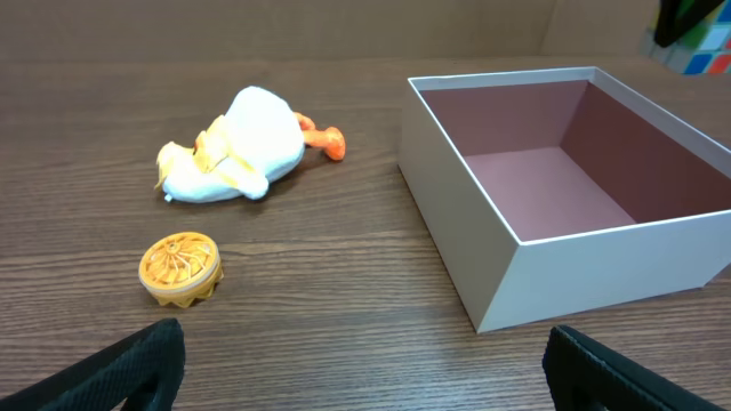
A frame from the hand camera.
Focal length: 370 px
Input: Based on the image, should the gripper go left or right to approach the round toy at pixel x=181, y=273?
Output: left
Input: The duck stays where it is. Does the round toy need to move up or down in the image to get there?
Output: up
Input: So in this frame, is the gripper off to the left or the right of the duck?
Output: right
